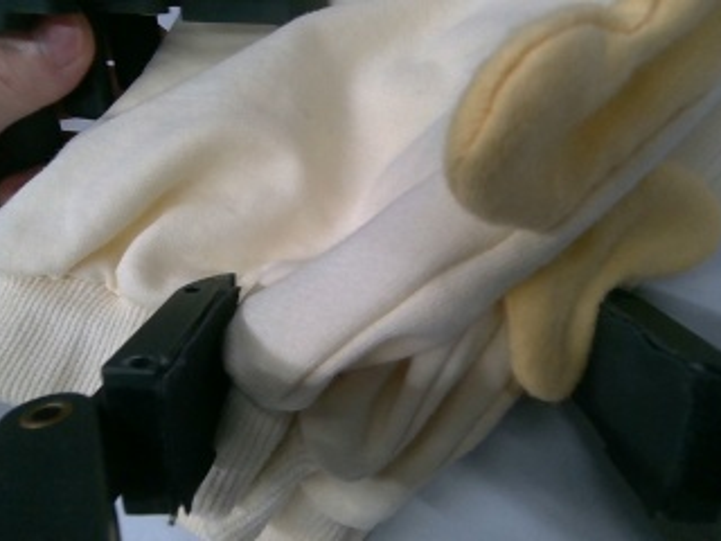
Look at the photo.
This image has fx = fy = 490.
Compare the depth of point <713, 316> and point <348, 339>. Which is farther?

point <713, 316>

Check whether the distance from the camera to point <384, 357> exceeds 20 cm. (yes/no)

no

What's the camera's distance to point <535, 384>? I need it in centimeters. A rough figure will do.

8

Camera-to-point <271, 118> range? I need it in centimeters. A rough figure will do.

9

